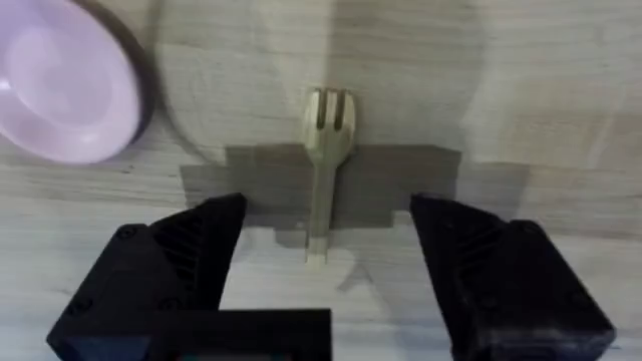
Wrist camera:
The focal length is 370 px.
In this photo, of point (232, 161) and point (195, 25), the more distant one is point (232, 161).
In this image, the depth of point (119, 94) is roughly 0.167 m.
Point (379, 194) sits 0.205 m from the camera.
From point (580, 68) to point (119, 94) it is 0.213 m.
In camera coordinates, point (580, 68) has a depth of 0.171 m.
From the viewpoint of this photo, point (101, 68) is 0.163 m away.
